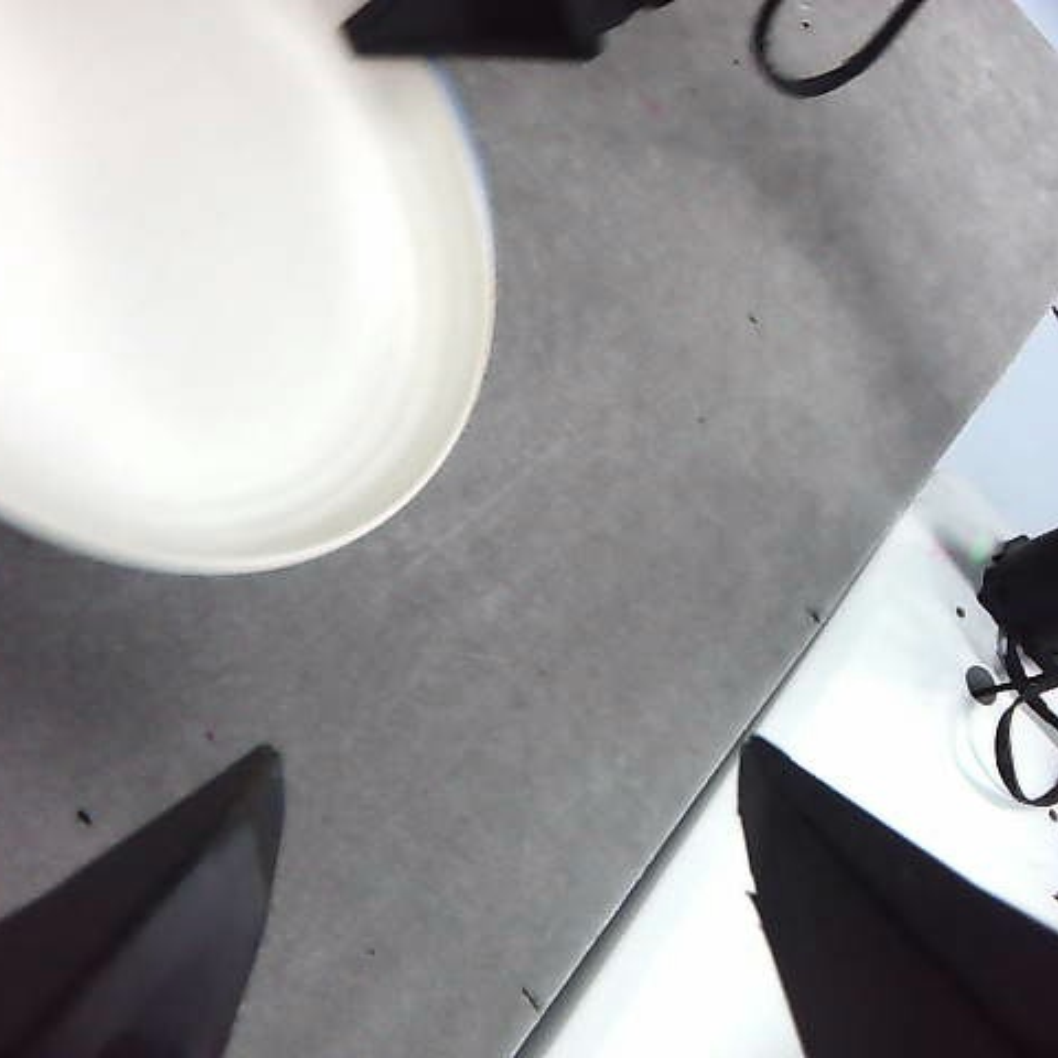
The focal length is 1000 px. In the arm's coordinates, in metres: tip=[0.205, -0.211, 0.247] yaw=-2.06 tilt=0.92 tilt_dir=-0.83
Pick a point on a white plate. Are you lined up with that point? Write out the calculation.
White plate: at (126, 265)
Going straight down, the gripper lands at: (226, 946)
Gap right in the picture: about -0.064 m
Gap up in the picture: about 0.175 m
Picture right, in the arm's axes = (cos(yaw), sin(yaw)) = (cos(-2.06), sin(-2.06)) = (-0.470, -0.883)
Picture up, in the arm's axes = (-sin(yaw), cos(yaw)) = (0.883, -0.470)
Move = gap right * picture right + gap up * picture up = -0.064 * (-0.470, -0.883) + 0.175 * (0.883, -0.470) = (0.185, -0.026) m
Target = tip + move = (0.205, -0.211) + (0.185, -0.026) = (0.390, -0.237) m
Distance to move = sqrt(0.185^2 + (-0.026)^2) = 0.187 m
Lined up (within 0.02 m)? 0.187 >= 0.02, so no
